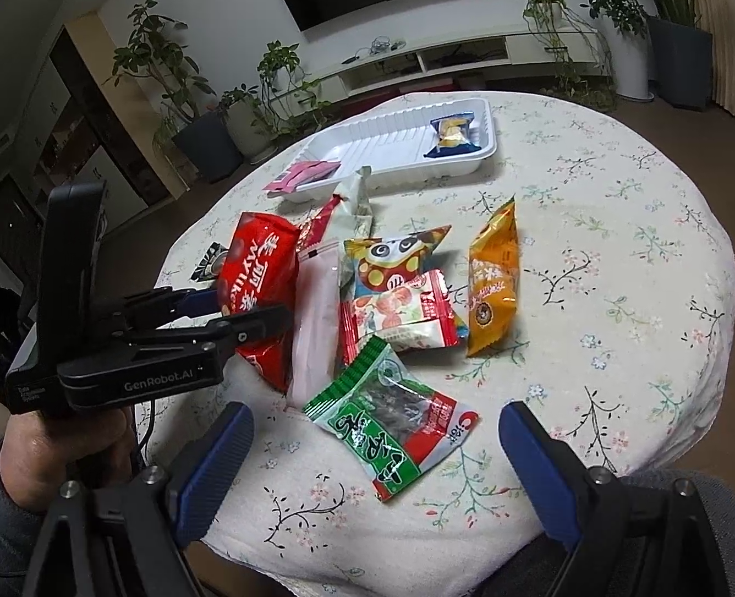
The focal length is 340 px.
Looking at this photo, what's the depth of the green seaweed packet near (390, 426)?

The green seaweed packet near (390, 426) sits about 0.164m away.

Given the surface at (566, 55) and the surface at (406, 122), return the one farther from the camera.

The surface at (566, 55) is deeper.

